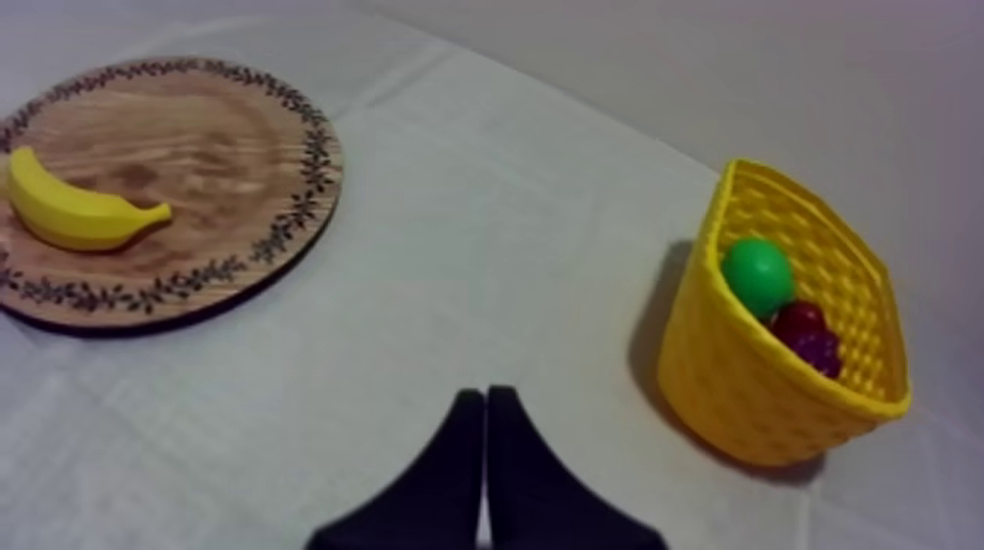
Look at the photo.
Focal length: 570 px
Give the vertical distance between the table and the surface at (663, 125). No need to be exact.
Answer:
18 mm
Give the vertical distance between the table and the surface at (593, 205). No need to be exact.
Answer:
0 mm
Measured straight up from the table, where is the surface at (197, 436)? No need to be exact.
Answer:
0 mm
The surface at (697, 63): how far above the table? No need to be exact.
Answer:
98 mm
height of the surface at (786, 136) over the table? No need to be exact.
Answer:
78 mm
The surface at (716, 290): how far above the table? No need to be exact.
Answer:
102 mm
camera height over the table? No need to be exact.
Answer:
265 mm
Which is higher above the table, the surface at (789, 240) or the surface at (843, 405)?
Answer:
the surface at (843, 405)
